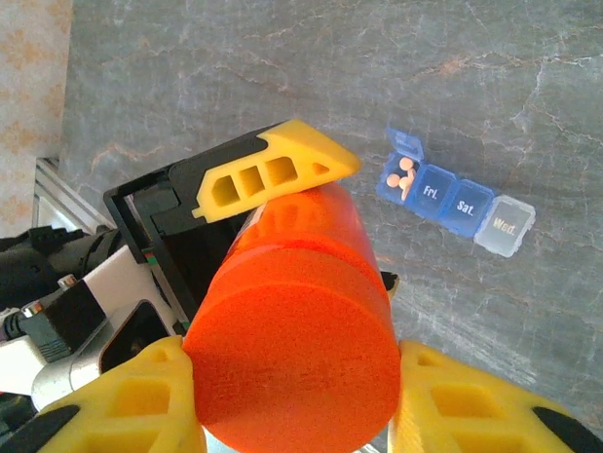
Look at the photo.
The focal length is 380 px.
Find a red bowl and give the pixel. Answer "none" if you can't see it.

none

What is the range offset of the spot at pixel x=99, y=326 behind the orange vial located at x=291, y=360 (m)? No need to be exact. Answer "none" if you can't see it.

Approximately 0.05 m.

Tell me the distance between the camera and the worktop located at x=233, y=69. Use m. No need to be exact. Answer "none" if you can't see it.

Approximately 0.40 m.

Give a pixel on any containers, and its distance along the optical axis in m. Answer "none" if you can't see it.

x=455, y=197, 0.28 m

